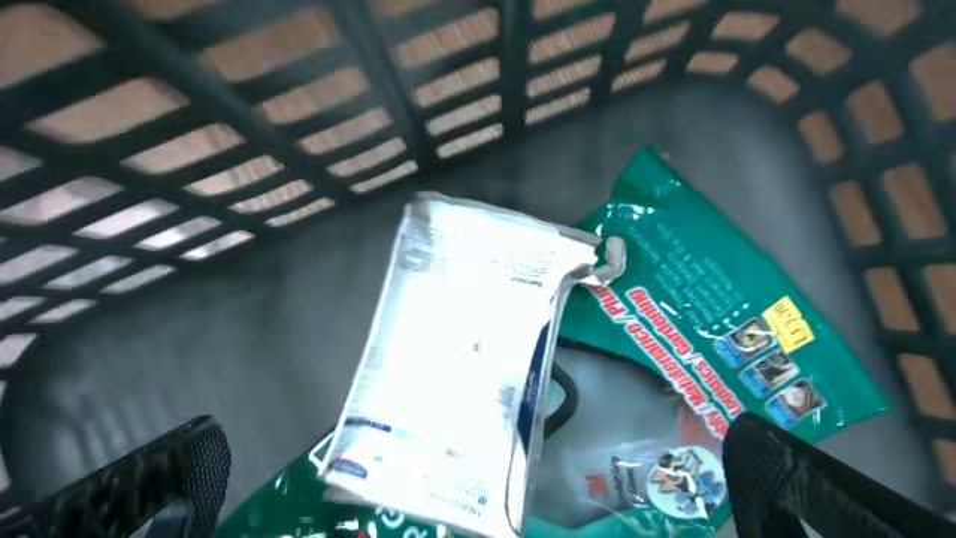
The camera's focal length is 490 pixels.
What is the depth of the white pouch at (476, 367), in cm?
19.1
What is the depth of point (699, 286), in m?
0.190
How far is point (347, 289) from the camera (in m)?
0.213
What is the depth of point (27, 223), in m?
0.127
